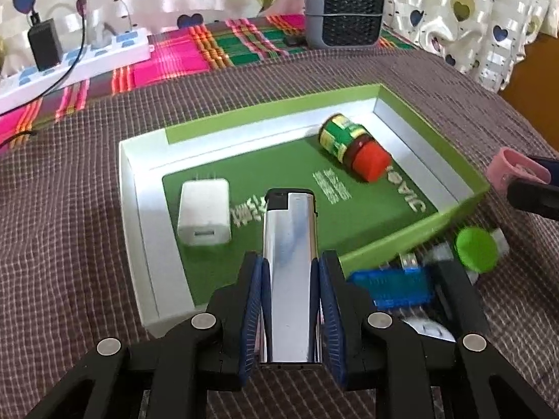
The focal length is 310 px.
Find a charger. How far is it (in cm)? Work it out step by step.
Position in the image: (205, 212)
Edges: (202, 179), (204, 247)
Size in the image = √((204 - 202)² + (247 - 179)²) = 68 px
Actual size ≈ 4.5 cm
Distance = focal length × actual size / size in the image = 310 × 4.5 / 68 = 20.5 cm
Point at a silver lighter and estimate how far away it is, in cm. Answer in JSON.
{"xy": [289, 272], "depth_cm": 11.8}
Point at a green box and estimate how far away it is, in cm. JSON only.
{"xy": [431, 135], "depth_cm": 24.3}
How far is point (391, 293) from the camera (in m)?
0.167
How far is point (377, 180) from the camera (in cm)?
24.2
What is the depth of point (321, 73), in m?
0.366
